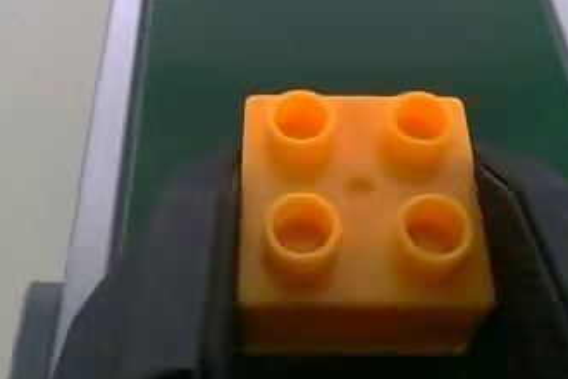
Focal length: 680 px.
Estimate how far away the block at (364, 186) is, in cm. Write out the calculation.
Real span: about 3.4 cm
Endpoints: (364, 95), (364, 354)
Span in the image = 354 - 95 = 259 px
Depth = focal length * real span / span in the image = 680 * 3.4 / 259 = 8.9 cm
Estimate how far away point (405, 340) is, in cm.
8.6
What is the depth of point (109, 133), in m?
0.110
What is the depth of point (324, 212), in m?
0.081
